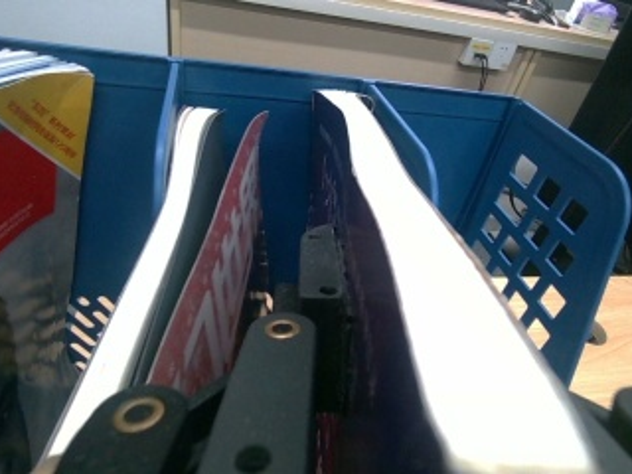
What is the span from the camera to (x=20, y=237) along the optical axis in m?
0.171

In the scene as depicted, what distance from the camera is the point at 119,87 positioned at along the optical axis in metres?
0.173

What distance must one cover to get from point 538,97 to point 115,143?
171.6 cm

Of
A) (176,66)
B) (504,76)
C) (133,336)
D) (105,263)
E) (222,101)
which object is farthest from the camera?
(504,76)

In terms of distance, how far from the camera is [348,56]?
1.357 metres

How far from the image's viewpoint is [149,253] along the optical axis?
0.088 metres

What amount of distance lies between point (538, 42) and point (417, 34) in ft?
1.400

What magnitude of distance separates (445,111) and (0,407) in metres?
0.243

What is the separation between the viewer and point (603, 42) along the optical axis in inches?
57.72

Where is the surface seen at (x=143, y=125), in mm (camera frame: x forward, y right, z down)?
(184, -75, -48)

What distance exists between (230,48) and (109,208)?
1.226 m

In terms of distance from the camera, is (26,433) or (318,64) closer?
(26,433)

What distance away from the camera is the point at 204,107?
18.5cm

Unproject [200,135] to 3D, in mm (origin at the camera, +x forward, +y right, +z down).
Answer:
(150, -40, -36)

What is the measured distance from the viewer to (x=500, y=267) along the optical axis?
0.747 feet

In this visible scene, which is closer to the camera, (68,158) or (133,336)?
(133,336)

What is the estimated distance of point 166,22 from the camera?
118.9cm

